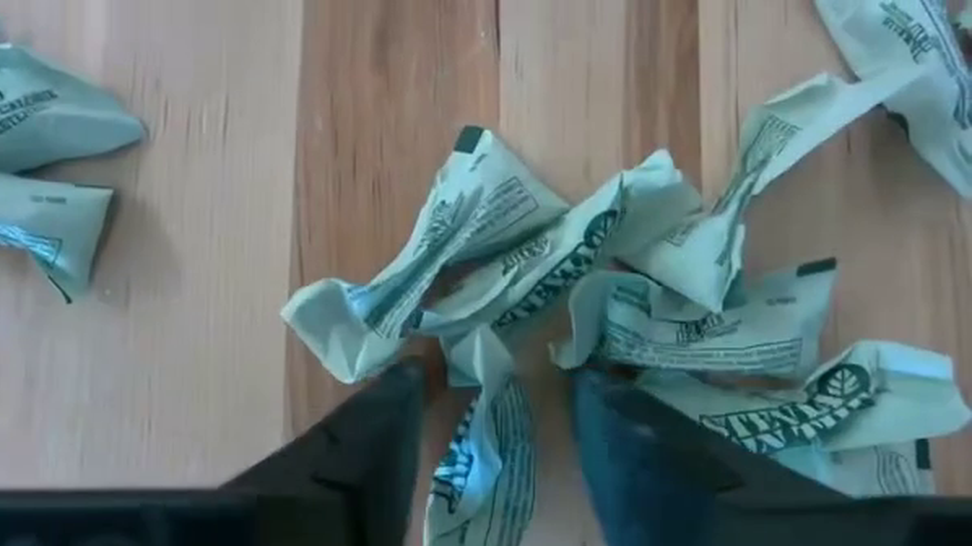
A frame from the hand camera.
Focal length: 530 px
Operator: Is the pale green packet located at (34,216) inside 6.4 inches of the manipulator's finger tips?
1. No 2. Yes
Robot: 2
